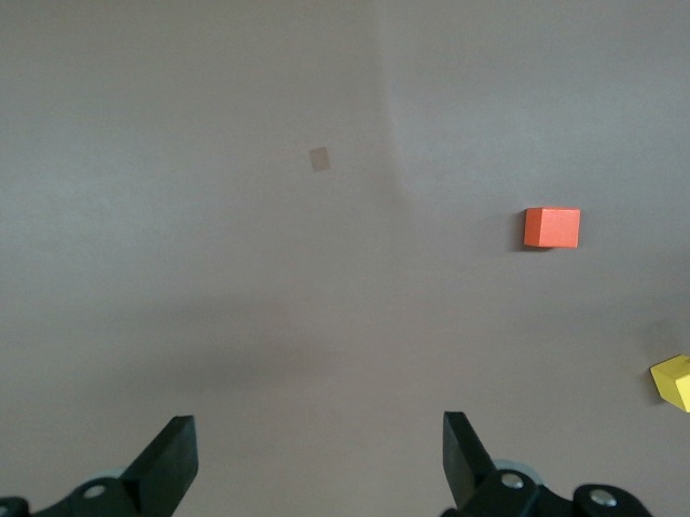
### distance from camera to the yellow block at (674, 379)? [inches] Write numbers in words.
Twenty-one inches

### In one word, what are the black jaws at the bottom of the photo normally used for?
Gripping

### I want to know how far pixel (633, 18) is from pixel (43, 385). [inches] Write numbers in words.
Thirty-seven inches

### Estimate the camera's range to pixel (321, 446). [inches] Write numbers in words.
Twenty-three inches

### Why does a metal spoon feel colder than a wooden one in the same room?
Metal conducts heat away from your hand faster than wood does.

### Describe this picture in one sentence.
Two small coloured blocks, one orange-red and one yellow, sit on a plain grey surface, with two black gripper fingers showing at the bottom.

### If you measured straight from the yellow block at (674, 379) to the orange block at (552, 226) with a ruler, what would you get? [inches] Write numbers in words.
Eleven inches

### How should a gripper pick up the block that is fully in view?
Grip it gently by opposite sides.

